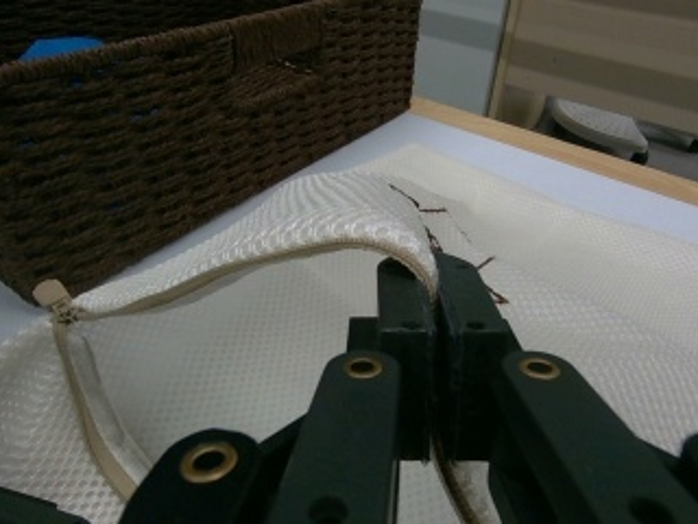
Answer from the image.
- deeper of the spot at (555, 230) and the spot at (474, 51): spot at (474, 51)
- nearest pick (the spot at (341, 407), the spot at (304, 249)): spot at (341, 407)
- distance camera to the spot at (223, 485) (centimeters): 5.4
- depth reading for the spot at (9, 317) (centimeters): 26.0
